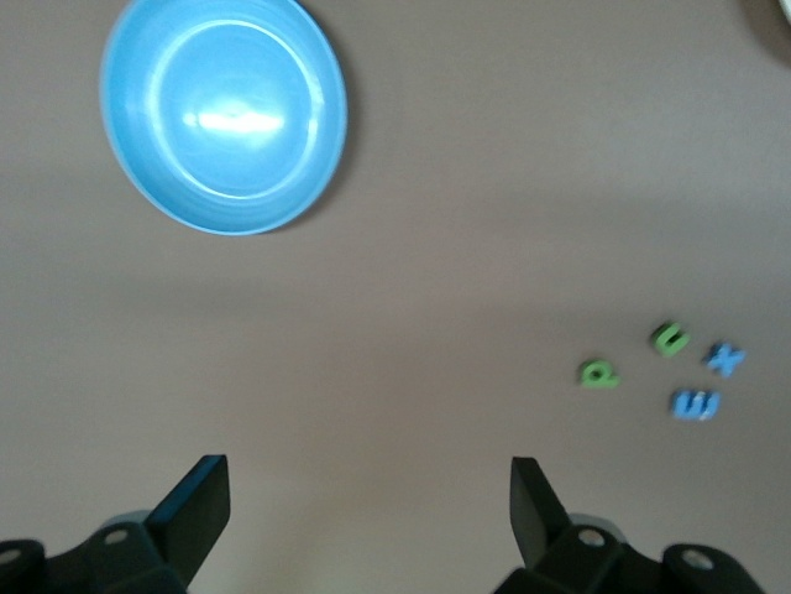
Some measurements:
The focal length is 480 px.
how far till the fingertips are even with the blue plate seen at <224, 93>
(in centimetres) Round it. 25 cm more.
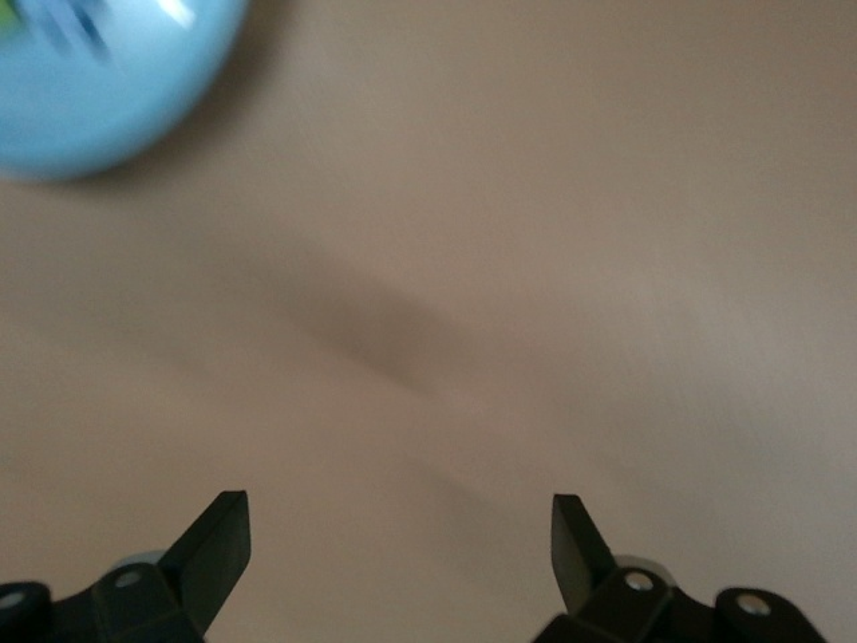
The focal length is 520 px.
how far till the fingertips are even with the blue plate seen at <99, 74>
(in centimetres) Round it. 6 cm more.
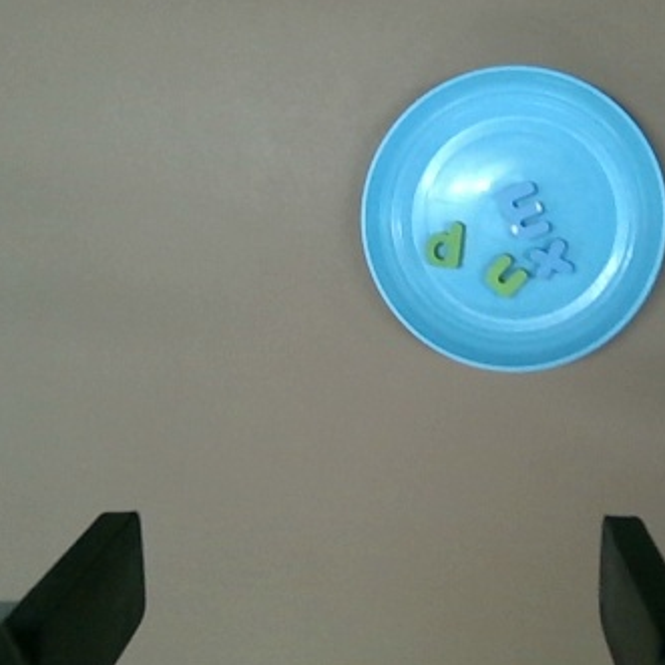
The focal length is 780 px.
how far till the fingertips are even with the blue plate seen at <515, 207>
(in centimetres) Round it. 37 cm more.
